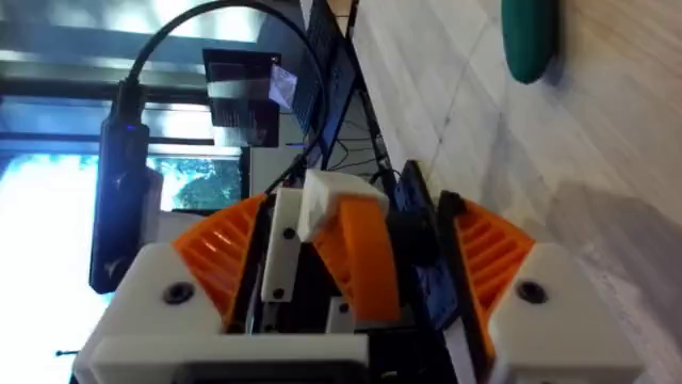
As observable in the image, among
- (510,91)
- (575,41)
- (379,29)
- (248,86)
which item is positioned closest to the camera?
(575,41)

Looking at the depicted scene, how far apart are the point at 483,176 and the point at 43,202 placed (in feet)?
11.055

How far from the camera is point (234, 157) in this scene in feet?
10.538

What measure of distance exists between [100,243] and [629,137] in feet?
1.103

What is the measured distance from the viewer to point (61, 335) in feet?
7.824

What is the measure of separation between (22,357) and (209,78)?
2.030 m

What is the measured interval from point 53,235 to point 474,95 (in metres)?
3.194

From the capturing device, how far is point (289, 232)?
235mm

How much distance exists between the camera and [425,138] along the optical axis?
471 mm

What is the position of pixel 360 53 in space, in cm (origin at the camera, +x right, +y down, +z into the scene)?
(3.0, -26.1, 76.7)

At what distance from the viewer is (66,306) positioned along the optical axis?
2.473 m

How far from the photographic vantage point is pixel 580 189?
0.245 metres

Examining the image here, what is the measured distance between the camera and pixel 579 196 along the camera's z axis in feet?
0.807

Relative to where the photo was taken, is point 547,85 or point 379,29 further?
point 379,29

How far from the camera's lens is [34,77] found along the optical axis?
273.6 centimetres

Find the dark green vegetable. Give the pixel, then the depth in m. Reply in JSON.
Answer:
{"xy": [530, 38], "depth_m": 0.255}

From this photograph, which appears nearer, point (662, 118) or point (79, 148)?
point (662, 118)

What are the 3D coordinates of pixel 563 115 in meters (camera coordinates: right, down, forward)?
(0.145, -0.047, 0.260)
